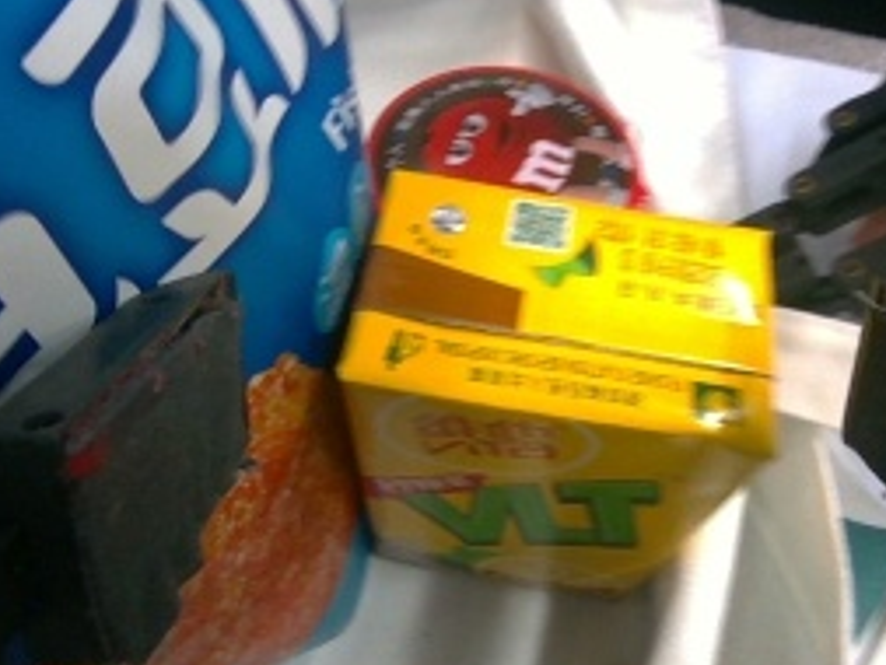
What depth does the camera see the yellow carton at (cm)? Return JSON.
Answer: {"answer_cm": 10.9}
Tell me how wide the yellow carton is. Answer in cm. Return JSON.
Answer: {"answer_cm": 6.1}
